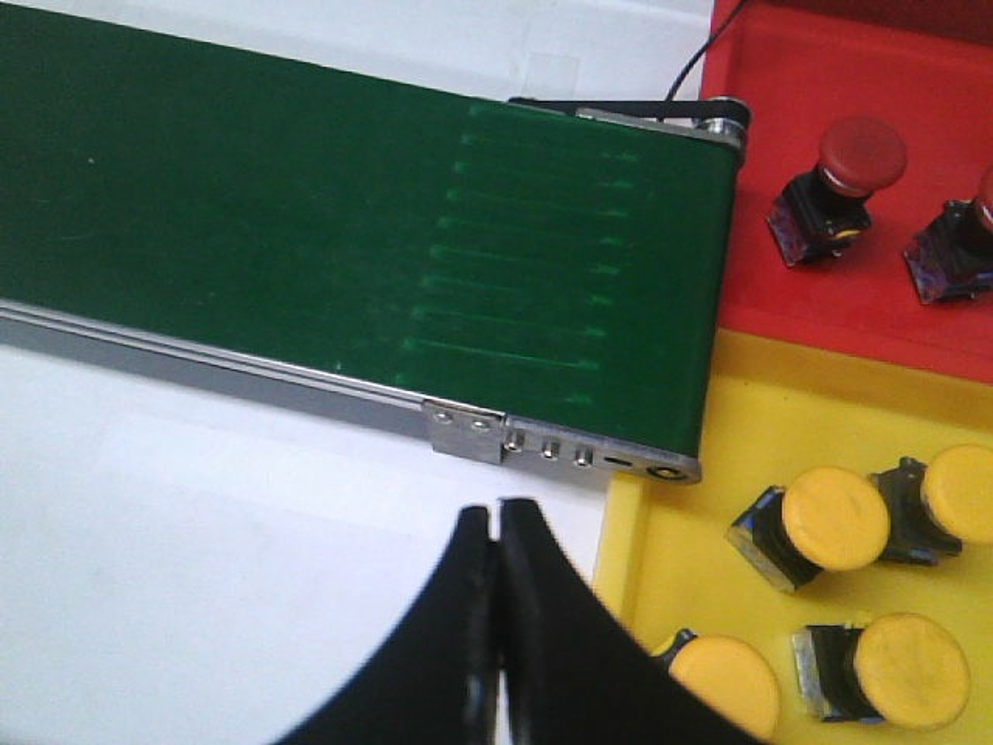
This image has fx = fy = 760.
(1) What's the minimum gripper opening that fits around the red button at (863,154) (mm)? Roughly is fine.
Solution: about 36 mm
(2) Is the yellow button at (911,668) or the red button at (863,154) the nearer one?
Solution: the yellow button
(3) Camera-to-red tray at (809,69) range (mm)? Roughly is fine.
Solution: about 452 mm
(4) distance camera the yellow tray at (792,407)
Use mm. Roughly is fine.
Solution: about 374 mm
